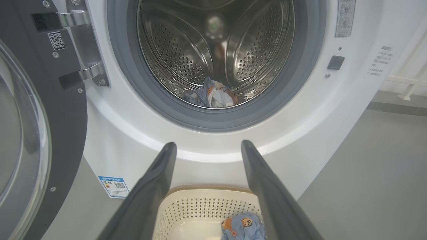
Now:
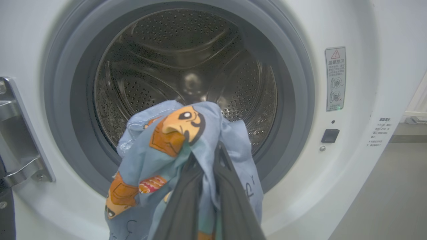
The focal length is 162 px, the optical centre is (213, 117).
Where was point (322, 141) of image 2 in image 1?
[328, 67]
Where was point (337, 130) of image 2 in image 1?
[343, 58]
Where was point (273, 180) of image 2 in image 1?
[281, 101]
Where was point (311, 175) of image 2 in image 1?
[314, 100]
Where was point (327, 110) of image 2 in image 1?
[336, 36]
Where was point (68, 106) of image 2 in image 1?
[124, 20]
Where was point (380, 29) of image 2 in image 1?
out of view
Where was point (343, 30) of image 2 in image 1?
out of view
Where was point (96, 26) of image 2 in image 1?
out of view
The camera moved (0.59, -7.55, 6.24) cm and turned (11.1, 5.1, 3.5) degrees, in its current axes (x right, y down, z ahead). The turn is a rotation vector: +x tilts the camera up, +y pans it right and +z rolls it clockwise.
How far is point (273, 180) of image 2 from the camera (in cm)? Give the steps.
Same point in image 1: (281, 101)
Lens distortion: small
With the camera's turn undone = (281, 101) rotated by (-11.1, -5.1, -3.5) degrees = (264, 129)
Disparity in y = 129 - 180 = -51 px
Pixels from centre = 129 - 117 = 12 px
Depth = (focal length * move down - pixels from centre * move ahead) / disparity = (162 * (-7.55) - 12 * 6.24) / (-51) = (-1223.1 - 74.88) / (-51) = -1297.98 / (-51) = 25.5 cm
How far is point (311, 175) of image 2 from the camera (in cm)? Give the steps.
Same point in image 1: (314, 100)
Lens distortion: small
With the camera's turn undone = (314, 100) rotated by (-11.1, -5.1, -3.5) degrees = (294, 126)
Disparity in y = 126 - 175 = -49 px
Pixels from centre = 126 - 117 = 9 px
Depth = (focal length * move down - pixels from centre * move ahead) / disparity = (162 * (-7.55) - 9 * 6.24) / (-49) = (-1223.1 - 56.16) / (-49) = -1279.26 / (-49) = 26.1 cm
